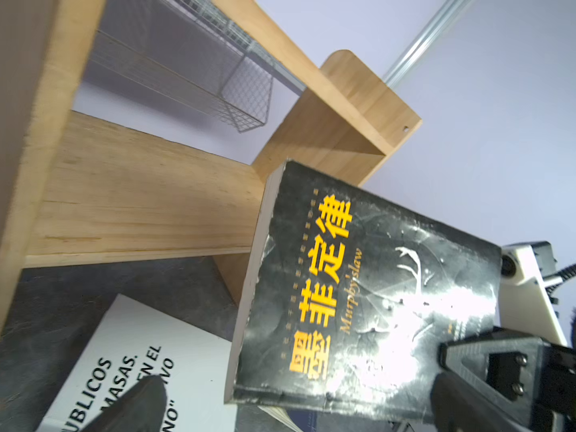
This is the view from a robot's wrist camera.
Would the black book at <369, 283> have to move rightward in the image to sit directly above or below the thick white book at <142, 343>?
no
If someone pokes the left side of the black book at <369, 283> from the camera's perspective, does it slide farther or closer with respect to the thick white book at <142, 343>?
farther
